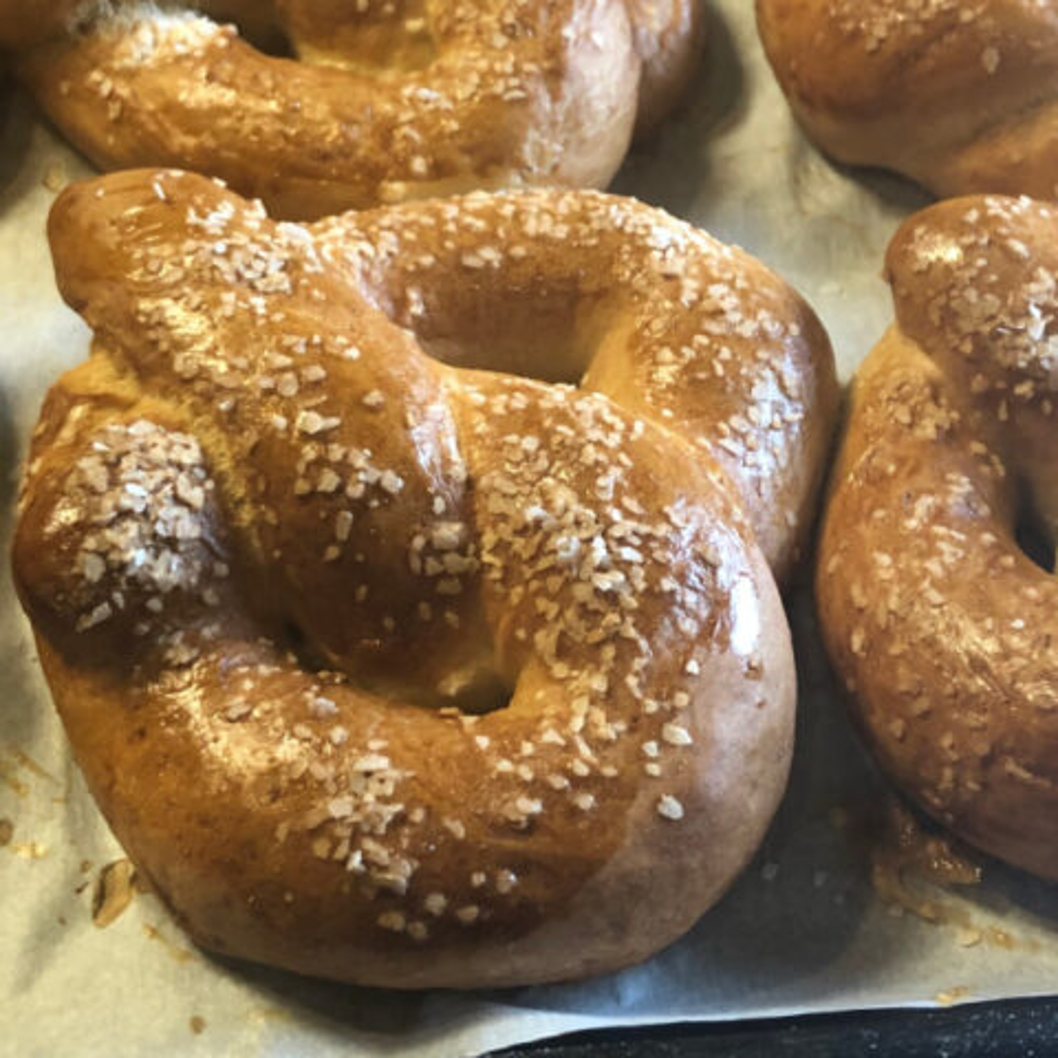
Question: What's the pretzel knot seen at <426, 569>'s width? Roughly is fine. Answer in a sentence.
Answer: A grasp on the pretzel knot seen at <426, 569> requires a jaw opening of about 117 mm.

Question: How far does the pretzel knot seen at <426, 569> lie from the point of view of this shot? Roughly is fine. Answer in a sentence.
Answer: The pretzel knot seen at <426, 569> has a depth from the camera of 263 mm.

